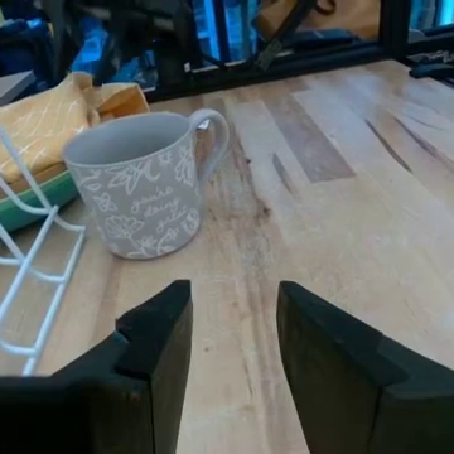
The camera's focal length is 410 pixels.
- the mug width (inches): 5
